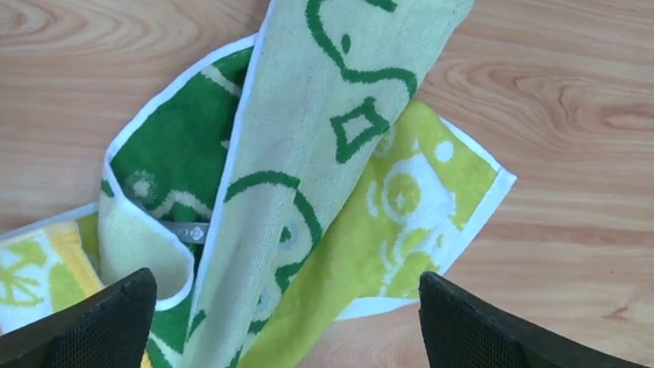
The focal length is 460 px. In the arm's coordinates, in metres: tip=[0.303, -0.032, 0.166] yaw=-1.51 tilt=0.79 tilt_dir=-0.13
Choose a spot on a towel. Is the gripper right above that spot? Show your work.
Towel: pixel (34, 270)
Going straight down, the gripper lands at: (248, 235)
Offset right in the image ≈ -0.120 m
Offset up in the image ≈ -0.018 m
Image right, in the arm's axes = (cos(yaw), sin(yaw)) = (cos(-1.51), sin(-1.51)) = (0.061, -0.998)
Image up, in the arm's axes = (-sin(yaw), cos(yaw)) = (0.998, 0.061)
Move = offset right · image right + offset up · image up = -0.120 · (0.061, -0.998) + (-0.018) · (0.998, 0.061) = (-0.025, 0.119) m
New position = tip + move = (0.303, -0.032) + (-0.025, 0.119) = (0.278, 0.087) m
Length of the move = √((-0.025)² + 0.119²) = 0.122 m
Lined up (within 0.02 m)? 0.122 ≥ 0.02, so no
